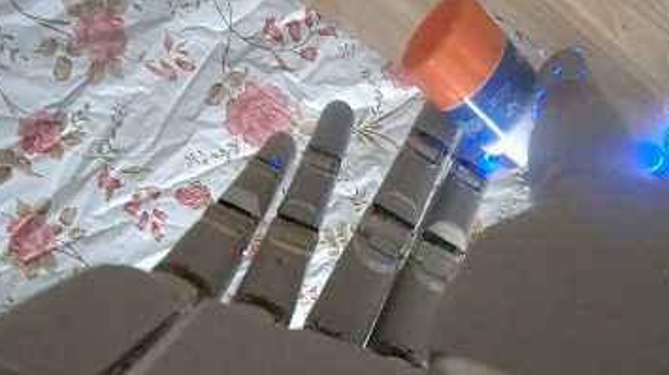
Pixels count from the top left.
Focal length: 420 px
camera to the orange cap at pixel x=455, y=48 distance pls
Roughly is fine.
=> ~12 cm
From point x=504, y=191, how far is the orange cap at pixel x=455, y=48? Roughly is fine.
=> ~58 cm
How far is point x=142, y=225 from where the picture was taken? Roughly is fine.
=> ~55 cm
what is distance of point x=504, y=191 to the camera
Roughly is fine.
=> ~65 cm
